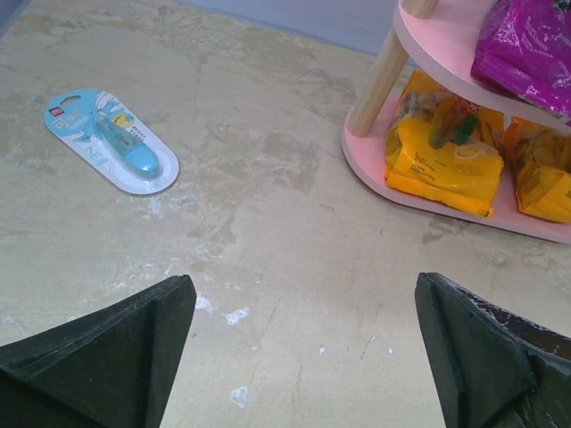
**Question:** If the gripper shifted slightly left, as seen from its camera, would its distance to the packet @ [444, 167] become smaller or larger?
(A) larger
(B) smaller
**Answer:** A

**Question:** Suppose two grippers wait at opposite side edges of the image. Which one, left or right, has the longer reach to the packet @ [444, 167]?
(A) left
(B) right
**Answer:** A

